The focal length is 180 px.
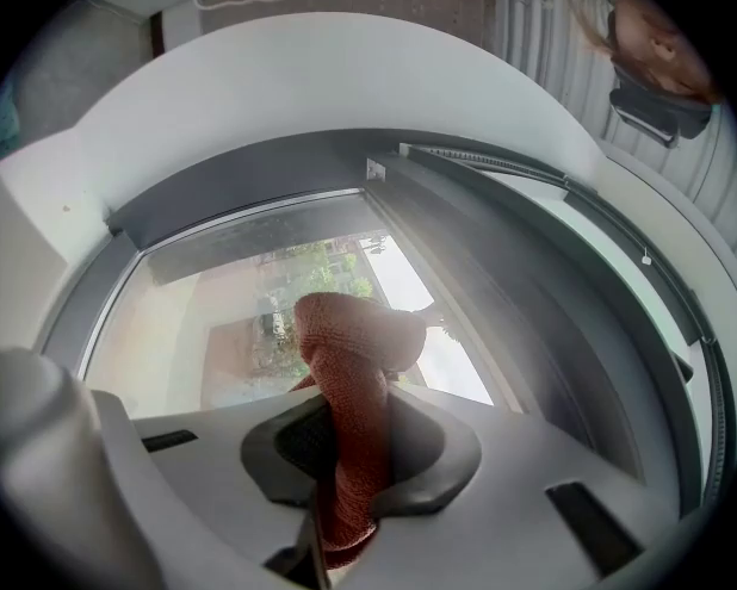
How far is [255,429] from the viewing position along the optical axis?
4.8 centimetres

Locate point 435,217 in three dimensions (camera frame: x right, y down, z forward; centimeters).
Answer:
(7.2, -8.2, 17.7)

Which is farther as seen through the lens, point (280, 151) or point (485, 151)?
point (485, 151)

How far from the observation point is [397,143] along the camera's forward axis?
0.303 m

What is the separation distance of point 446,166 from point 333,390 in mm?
288

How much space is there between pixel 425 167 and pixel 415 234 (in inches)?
4.83

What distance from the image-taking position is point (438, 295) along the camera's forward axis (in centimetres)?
19.0

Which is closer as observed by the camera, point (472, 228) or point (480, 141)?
point (472, 228)

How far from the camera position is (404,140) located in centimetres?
30.0

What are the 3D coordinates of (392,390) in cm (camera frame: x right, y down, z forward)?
(1.2, 4.8, 8.5)

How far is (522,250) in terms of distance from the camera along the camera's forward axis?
11.0 cm

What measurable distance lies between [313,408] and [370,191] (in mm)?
365

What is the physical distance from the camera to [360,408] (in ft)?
0.245

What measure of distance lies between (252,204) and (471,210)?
1.253ft

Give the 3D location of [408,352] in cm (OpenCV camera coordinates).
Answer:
(2.0, 2.8, 8.6)

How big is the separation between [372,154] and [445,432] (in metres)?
0.402

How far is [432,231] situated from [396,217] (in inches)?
3.34

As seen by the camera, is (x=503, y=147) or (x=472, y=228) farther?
(x=503, y=147)

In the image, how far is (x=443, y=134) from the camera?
0.307 metres

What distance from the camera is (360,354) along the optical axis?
0.082 m

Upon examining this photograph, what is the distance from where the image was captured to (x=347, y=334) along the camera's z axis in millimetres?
80

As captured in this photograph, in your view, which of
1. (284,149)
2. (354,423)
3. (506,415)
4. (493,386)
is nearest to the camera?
(506,415)

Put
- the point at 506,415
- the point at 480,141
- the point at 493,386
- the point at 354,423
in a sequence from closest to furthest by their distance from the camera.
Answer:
the point at 506,415 → the point at 354,423 → the point at 493,386 → the point at 480,141
